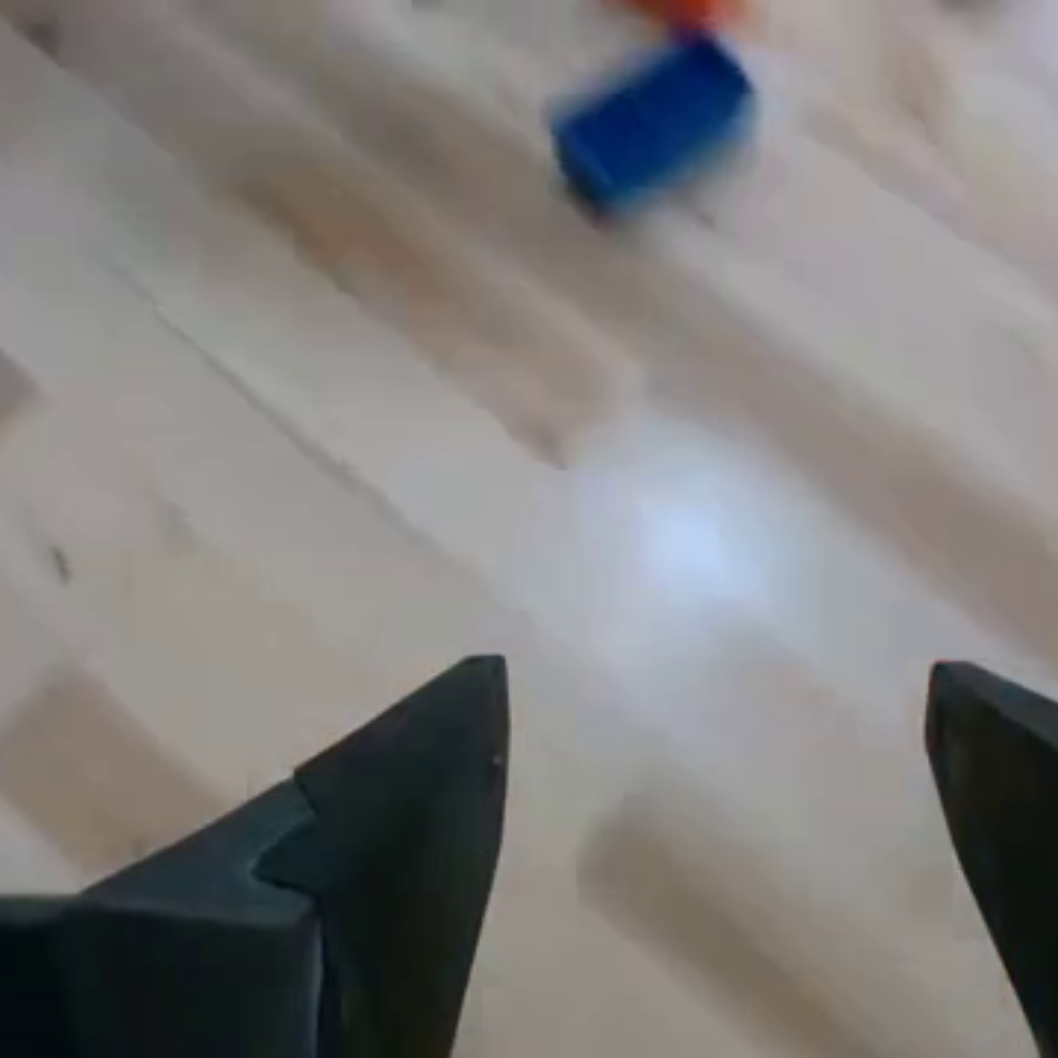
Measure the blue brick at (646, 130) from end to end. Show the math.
True size: about 6.8 cm
Edge pixels: (568, 178), (742, 73)
Size in pixels = sqrt((742 - 568)^2 + (178 - 73)^2) = 203 px
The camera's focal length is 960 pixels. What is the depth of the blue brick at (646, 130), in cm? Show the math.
Depth = focal length * true size / size in pixels = 960 * 6.8 / 203 = 32.2 cm
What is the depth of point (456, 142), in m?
0.336
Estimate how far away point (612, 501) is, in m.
0.298
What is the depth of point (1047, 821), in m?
0.080
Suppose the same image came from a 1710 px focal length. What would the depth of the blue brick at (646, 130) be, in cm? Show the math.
Depth = focal length * true size / size in pixels = 1710 * 6.8 / 203 = 57.3 cm
